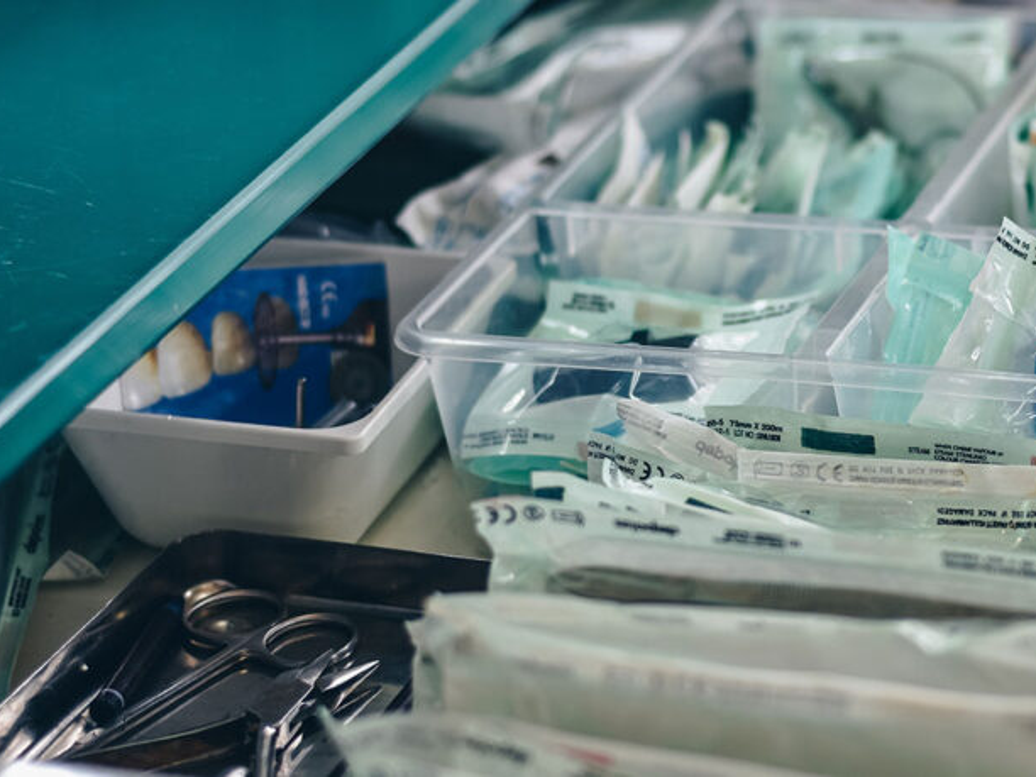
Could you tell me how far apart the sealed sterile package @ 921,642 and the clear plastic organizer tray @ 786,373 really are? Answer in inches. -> 7 in.
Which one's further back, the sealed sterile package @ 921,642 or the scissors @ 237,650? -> The scissors.
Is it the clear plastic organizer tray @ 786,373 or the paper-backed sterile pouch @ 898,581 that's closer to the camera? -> The paper-backed sterile pouch.
